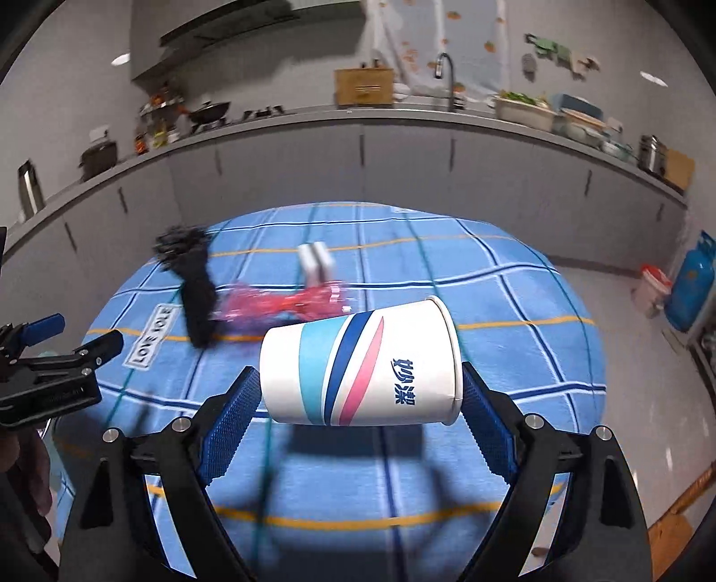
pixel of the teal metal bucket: not found
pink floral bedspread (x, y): not in the image
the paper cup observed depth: 11.1 cm
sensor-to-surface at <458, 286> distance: 28.8 cm
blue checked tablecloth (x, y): <515, 313>
